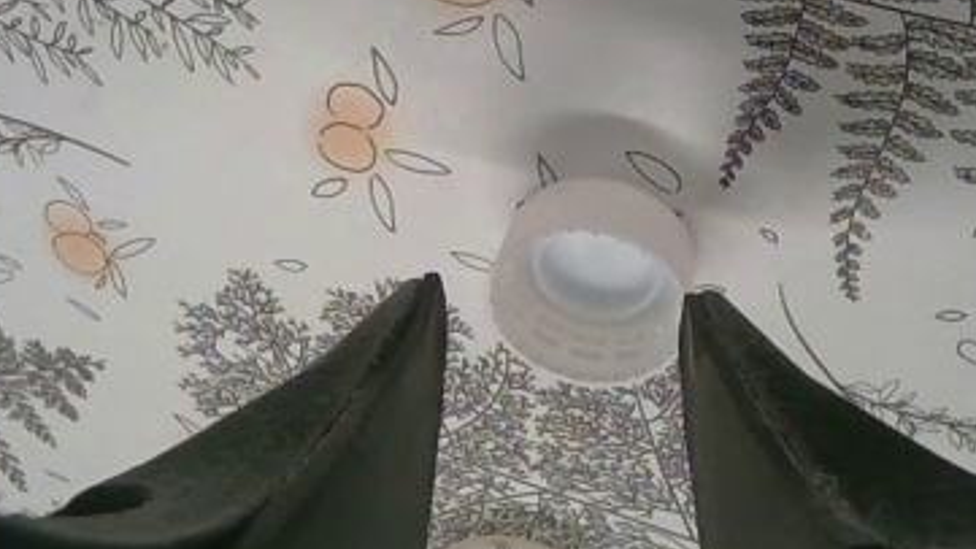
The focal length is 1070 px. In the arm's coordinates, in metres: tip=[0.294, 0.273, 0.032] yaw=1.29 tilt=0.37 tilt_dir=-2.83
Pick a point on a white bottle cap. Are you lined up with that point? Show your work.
White bottle cap: pixel (593, 279)
Going straight down, the gripper lands at: (582, 242)
Error right in the image ≈ 0.001 m
Error up in the image ≈ -0.008 m
Image right, in the arm's axes = (cos(yaw), sin(yaw)) = (cos(1.29), sin(1.29)) = (0.277, 0.961)
Image up, in the arm's axes = (-sin(yaw), cos(yaw)) = (-0.961, 0.277)
Move = error right * image right + error up * image up = 0.001 * (0.277, 0.961) + (-0.008) * (-0.961, 0.277) = (0.008, -0.001) m
New position = tip + move = (0.294, 0.273) + (0.008, -0.001) = (0.302, 0.272) m
Distance to move = sqrt(0.008^2 + (-0.001)^2) = 0.008 m
Lined up (within 0.02 m)? 0.008 < 0.02, so yes
